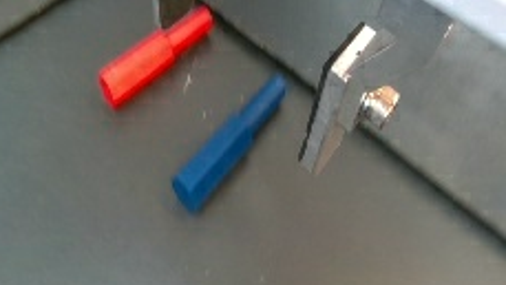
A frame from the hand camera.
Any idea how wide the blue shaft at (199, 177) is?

Roughly 0.022 meters

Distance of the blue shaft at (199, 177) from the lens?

Roughly 0.208 meters

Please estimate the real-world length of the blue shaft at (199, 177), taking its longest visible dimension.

Roughly 0.101 meters

